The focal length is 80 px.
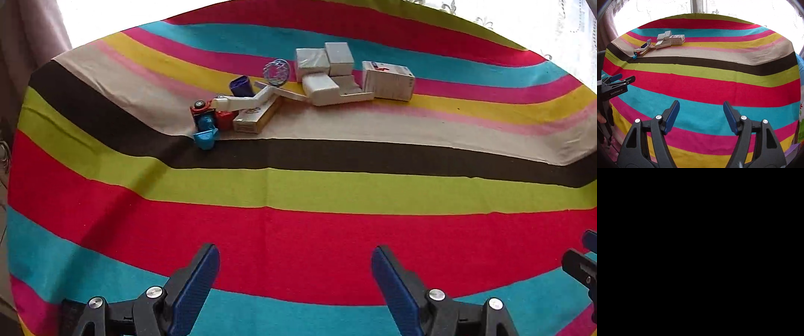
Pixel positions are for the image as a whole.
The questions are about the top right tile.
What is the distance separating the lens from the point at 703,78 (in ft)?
0.663

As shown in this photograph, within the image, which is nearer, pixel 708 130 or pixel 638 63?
pixel 708 130

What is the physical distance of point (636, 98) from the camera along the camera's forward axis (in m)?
0.162

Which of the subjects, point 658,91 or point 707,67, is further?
point 707,67

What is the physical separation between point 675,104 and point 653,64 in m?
0.225

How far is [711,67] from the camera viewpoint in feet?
0.752

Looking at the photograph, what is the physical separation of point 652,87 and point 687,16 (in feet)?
1.358

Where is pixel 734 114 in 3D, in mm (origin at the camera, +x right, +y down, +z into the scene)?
(38, 38, 80)

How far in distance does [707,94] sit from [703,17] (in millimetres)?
417

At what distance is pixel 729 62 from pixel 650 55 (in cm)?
33.4

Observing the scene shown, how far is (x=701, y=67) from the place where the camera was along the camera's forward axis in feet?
0.756

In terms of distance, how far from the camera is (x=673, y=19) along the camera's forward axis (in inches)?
13.60

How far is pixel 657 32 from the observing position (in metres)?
0.365

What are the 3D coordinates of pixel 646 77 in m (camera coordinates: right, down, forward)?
(-0.174, -0.011, 0.210)

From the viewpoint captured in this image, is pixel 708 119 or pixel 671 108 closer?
pixel 671 108

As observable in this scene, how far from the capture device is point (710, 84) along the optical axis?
190mm

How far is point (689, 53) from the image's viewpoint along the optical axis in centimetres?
28.2

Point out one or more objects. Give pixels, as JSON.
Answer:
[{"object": "cartoon-print cloth", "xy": [801, 116]}]
